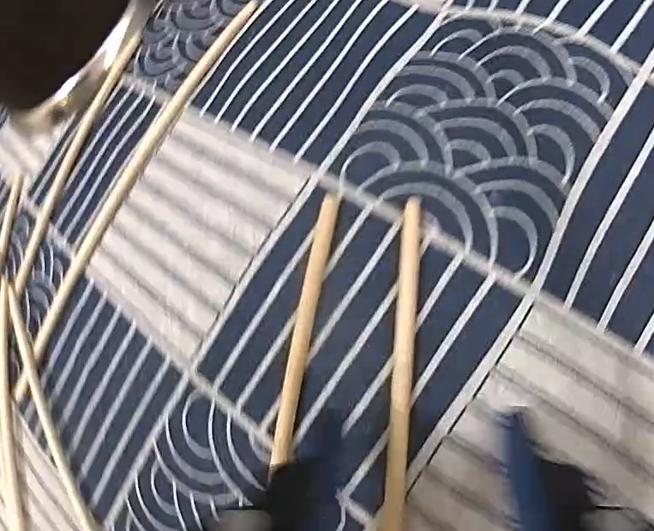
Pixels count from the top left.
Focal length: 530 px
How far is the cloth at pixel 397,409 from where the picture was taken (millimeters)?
I'd estimate 134 mm.

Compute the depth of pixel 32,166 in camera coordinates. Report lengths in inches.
9.5 in, roughly.

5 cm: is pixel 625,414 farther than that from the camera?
yes

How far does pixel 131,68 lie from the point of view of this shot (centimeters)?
22.7 cm, roughly.

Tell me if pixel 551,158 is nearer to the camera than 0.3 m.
yes

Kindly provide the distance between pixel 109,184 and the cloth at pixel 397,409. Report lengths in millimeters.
Just about 151 mm.

